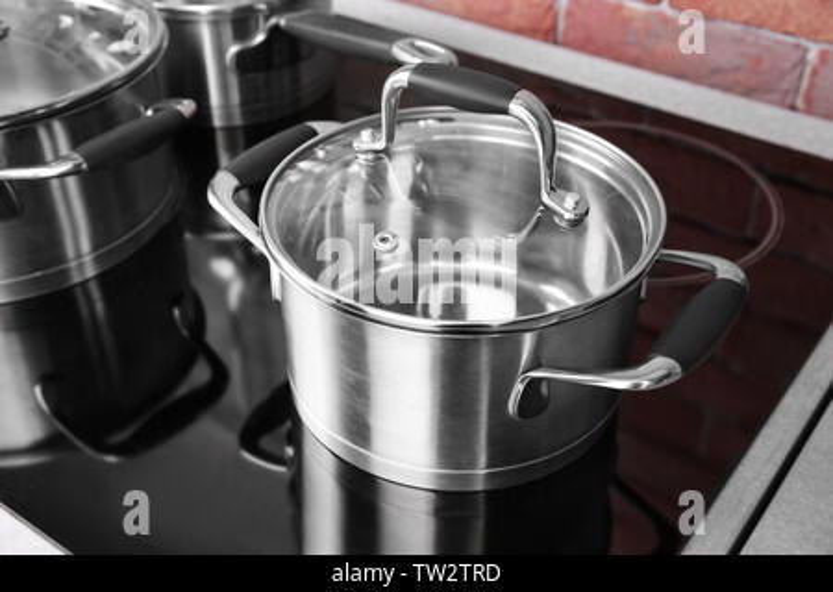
Query: Depth of the pot rim located at [461, 326] from the viewer, in centimetres? Just the number.
Result: 74.3
Query: I want to know how far pixel [700, 91] is from the pot rim located at [461, 326]. In centimetres, please. Just the number.
Result: 46.0
Query: Quick one: depth of the pot body located at [448, 393], in centimetres? Just the number.
Result: 77.0
Query: Compute the depth of the black pot handle located at [671, 341] in camera coordinates. In centimetres, please. Just the number.
Result: 76.7
Query: From this vantage point, how far off is the saucepan lid located at [463, 209], in centimetres? Just the number.
Result: 92.2
Query: Quick one: depth of pixel [36, 74], in centimetres? Just the number.
Result: 101.3
Query: Let me know the depth of pixel [700, 91]. In centimetres, please. Just the number.
Result: 113.2
Query: how far the saucepan lid located at [463, 209] from the pot body located at [448, 393]
In centimetres, please. Just the number.
Result: 18.2
